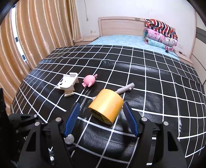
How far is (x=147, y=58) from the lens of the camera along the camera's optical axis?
252mm

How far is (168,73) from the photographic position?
18.9cm

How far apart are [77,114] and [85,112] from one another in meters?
0.05

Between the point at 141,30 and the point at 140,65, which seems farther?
the point at 141,30

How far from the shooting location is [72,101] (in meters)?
0.17

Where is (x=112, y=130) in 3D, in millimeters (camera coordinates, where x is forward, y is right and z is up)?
(121, 17, -80)

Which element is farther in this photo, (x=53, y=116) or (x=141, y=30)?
(x=141, y=30)

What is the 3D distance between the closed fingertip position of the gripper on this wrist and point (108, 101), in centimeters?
2.3

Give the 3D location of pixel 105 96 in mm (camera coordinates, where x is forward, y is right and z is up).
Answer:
(116, 4, -18)

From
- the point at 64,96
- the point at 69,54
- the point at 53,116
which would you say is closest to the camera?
the point at 53,116

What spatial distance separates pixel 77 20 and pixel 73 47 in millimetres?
1760

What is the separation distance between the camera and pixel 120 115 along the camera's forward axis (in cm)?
13.7

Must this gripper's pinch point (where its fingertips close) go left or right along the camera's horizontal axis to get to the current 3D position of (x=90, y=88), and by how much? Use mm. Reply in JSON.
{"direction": "left", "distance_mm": 32}

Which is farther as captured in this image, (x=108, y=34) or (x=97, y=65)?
(x=108, y=34)

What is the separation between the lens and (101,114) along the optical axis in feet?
0.34

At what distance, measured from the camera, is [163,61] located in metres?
0.23

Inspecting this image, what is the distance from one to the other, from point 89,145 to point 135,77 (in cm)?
19.1

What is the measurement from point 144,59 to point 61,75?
0.30 meters

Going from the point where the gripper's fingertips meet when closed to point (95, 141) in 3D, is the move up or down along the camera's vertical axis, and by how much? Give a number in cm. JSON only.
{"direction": "down", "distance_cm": 6.1}

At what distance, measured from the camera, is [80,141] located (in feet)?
0.36

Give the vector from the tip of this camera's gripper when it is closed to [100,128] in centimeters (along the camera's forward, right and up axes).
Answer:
(-0.4, -0.5, -4.2)

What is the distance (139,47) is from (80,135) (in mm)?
1176

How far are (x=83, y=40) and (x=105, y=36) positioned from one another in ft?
1.66

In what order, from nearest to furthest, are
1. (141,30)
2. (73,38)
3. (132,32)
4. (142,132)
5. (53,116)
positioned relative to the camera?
(142,132) < (53,116) < (141,30) < (132,32) < (73,38)

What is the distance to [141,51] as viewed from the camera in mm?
288

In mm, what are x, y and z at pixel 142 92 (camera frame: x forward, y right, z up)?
(164, 91, -18)

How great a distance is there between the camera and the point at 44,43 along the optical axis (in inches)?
37.70
